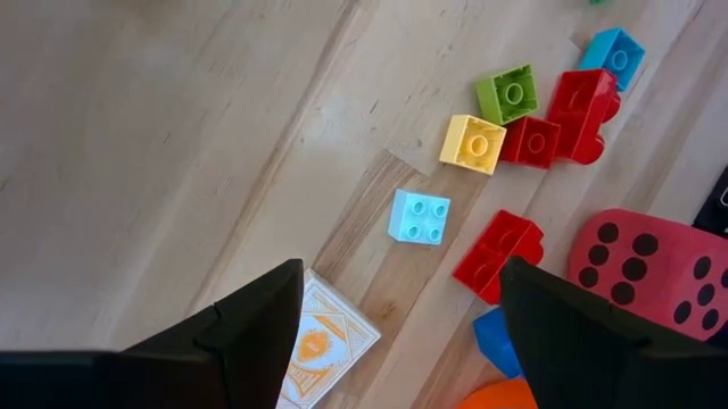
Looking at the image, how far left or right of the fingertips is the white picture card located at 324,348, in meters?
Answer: Left: 0.037 m
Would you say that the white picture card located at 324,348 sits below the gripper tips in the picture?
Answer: Yes
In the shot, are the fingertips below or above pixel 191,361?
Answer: Above
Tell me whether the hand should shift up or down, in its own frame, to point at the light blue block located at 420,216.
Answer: Down
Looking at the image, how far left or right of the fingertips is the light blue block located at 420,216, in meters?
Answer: Right: 0.024 m
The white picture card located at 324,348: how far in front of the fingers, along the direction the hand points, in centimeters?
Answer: 9.4 cm
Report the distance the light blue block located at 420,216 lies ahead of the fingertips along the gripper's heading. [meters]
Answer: 0.125 m
